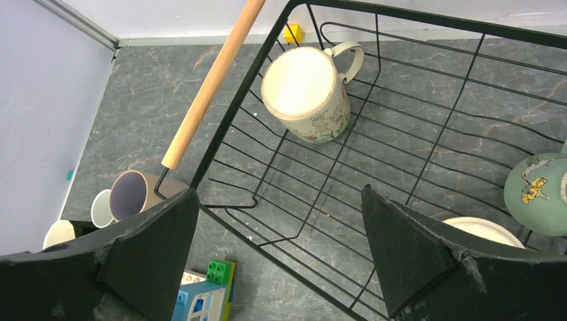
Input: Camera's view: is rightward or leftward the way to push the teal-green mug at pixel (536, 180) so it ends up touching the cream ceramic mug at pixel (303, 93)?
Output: leftward
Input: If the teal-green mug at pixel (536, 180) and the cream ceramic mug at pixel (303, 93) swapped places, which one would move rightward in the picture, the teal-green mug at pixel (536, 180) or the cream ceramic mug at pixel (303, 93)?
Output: the cream ceramic mug
